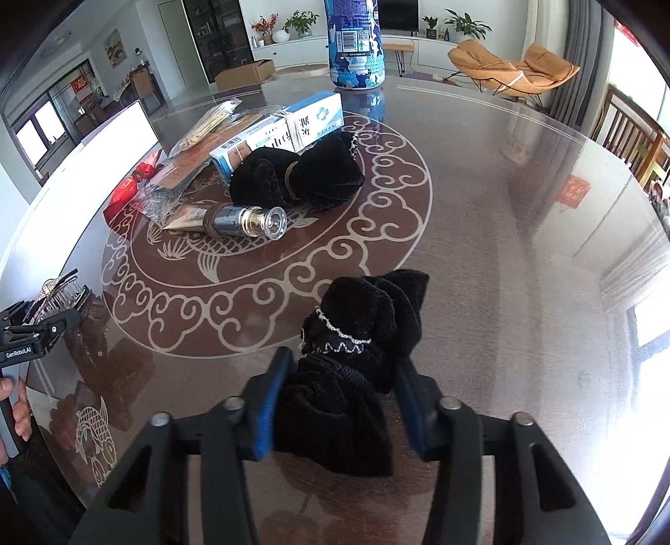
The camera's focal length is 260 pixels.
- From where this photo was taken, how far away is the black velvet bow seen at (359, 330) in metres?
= 0.099
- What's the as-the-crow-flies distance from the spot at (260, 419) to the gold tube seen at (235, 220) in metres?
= 0.126
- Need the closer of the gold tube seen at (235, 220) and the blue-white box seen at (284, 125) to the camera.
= gold tube
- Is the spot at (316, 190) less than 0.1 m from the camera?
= no
